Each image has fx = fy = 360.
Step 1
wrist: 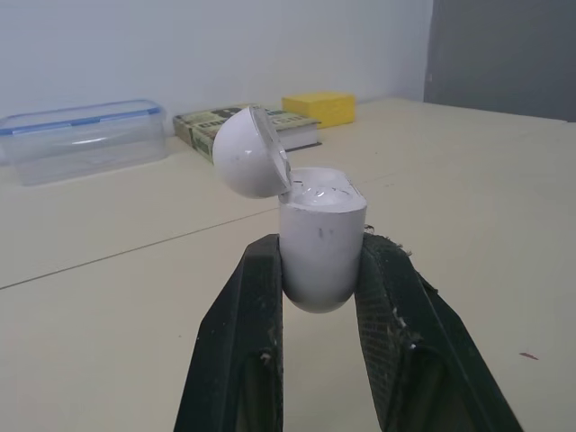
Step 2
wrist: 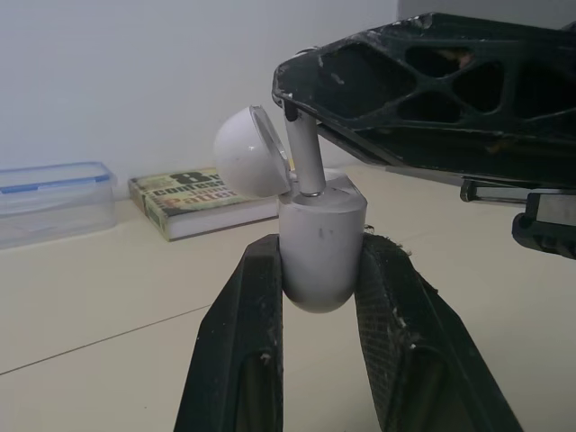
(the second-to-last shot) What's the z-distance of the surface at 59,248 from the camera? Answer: 291 millimetres
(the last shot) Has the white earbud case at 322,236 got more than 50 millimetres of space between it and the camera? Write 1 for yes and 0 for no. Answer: 1
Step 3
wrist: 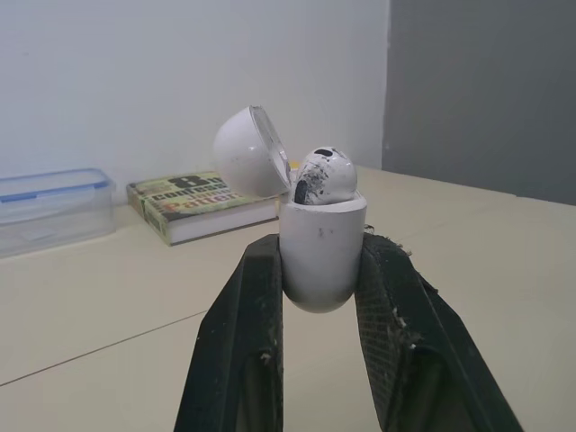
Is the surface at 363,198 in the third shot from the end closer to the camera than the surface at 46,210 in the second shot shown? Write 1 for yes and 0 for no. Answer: 1
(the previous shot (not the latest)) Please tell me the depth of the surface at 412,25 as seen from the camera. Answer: 63 millimetres
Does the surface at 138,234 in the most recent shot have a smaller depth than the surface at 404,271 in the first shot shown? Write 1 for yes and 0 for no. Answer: 0
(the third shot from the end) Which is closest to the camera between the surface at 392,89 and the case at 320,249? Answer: the case at 320,249
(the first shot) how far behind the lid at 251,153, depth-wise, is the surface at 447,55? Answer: 736 millimetres
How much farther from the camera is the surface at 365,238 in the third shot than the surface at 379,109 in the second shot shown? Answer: 21 millimetres
